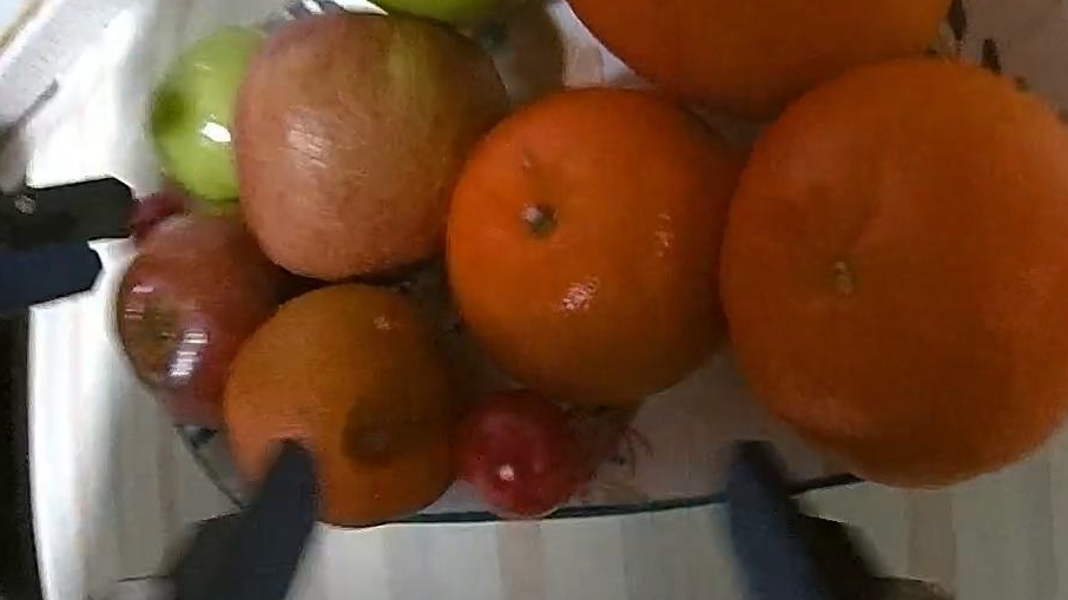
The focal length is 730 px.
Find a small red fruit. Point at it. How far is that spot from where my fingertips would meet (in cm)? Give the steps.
Where the fingertips would meet: pixel (524, 463), depth ≈ 12.9 cm
Small red fruit: pixel (523, 447), depth ≈ 13.5 cm
Ahead = object depth - fingertip depth = 13.5 - 12.9 = 0.6 cm
Right of the fingertips ≈ 0.0 cm
Down from the fingertips ≈ -0.2 cm
Total distance = √(ahead² + right² + down²) = √(0.6² + 0.0² + (-0.2)²) = 0.6 cm
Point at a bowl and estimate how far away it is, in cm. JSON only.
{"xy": [1030, 15], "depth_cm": 11.6}
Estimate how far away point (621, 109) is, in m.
0.129
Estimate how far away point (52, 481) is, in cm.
31.2
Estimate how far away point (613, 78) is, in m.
0.180
